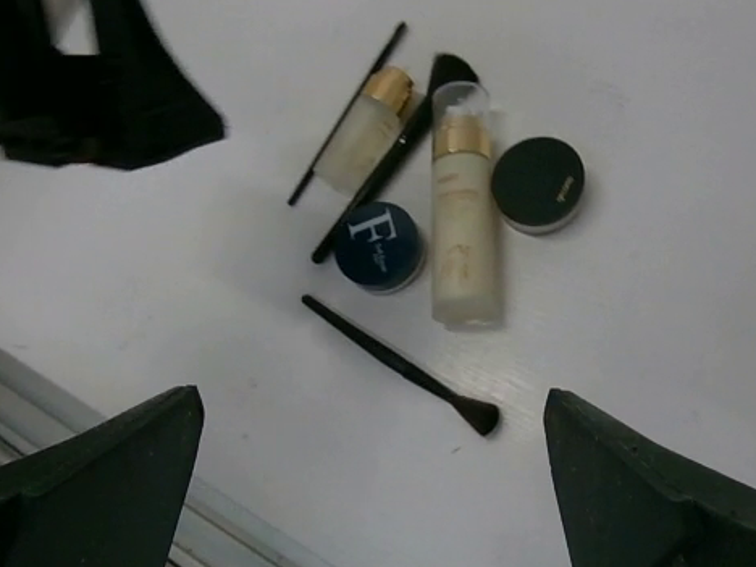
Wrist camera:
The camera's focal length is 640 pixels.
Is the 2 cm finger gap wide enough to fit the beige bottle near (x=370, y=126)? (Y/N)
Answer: N.
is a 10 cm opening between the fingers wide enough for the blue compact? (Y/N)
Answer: Y.
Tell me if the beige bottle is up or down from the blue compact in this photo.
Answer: Up.
